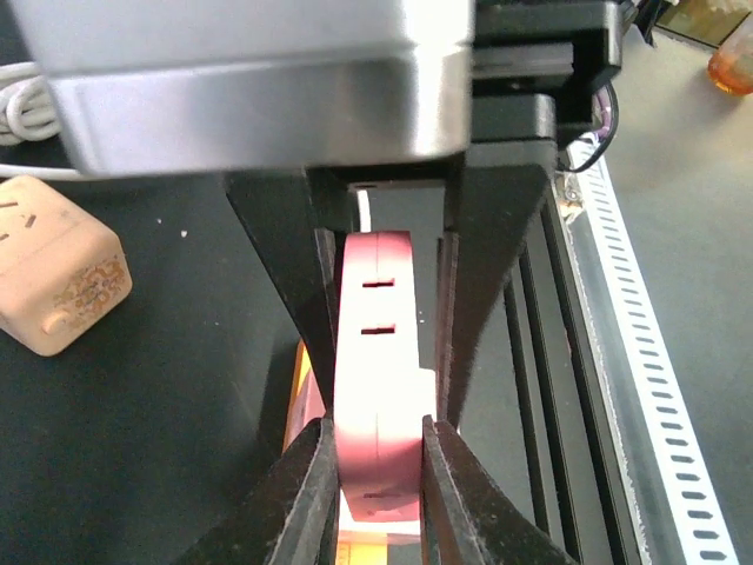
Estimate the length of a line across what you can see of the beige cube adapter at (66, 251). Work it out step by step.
Actual span ≈ 7.4 cm
Edge pixels: (66, 198), (66, 347)
Span in the image = 347 - 198 = 149 px
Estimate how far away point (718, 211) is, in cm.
48.1
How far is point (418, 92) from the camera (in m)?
0.04
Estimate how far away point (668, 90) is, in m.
0.61
